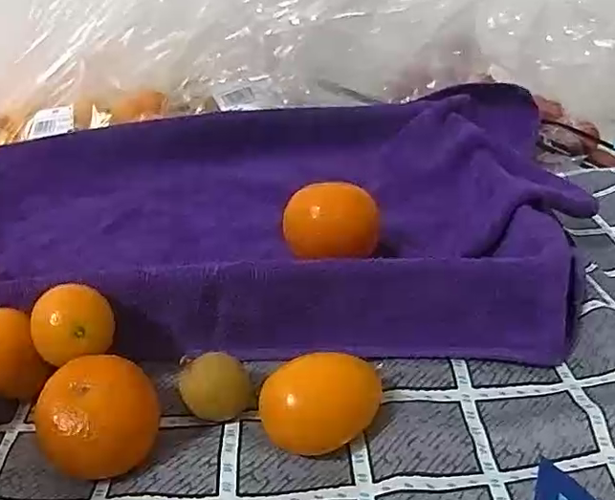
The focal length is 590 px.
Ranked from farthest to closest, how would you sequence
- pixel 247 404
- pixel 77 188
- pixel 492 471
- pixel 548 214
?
pixel 77 188 > pixel 548 214 > pixel 247 404 > pixel 492 471

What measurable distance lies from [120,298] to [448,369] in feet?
0.408

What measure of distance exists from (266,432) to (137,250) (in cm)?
14.9

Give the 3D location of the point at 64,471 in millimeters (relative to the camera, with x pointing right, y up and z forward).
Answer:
(-81, -70, 172)

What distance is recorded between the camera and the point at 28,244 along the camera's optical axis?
1.033 feet

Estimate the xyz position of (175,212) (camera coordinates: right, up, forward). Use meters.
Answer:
(-0.074, 0.023, 0.331)

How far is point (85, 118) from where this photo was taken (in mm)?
435

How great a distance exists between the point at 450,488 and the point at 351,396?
4.2cm

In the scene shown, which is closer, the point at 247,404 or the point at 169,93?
the point at 247,404

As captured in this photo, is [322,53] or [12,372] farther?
[322,53]

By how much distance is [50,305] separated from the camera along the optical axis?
19.2cm

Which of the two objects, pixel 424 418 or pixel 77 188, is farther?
pixel 77 188

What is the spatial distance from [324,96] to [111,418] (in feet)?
1.043

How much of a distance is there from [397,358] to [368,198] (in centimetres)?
7.6

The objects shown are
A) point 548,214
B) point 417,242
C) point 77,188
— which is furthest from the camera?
point 77,188

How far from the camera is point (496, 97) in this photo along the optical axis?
392mm

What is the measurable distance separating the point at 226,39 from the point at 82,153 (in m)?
0.141

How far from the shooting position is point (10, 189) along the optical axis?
1.197 ft

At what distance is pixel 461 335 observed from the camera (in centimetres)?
21.1

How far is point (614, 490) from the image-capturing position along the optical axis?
15.6cm

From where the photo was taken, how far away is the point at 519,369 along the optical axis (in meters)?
0.208

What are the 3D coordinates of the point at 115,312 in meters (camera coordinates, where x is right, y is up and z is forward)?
(-0.072, -0.022, 0.214)

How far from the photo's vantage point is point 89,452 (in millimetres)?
162
